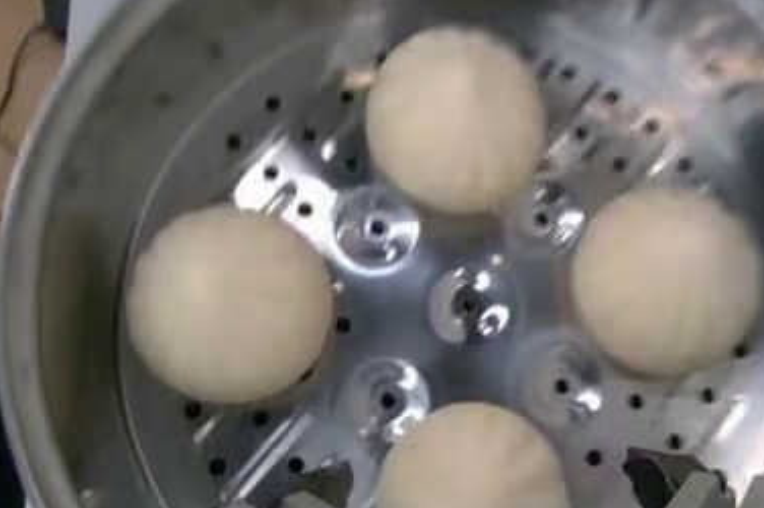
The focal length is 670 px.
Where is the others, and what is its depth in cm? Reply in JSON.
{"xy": [454, 116], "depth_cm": 25.5}
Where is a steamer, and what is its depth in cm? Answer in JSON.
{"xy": [76, 163], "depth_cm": 22.9}
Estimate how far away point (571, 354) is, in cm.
28.1
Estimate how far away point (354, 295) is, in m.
0.281
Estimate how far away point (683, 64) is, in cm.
28.6
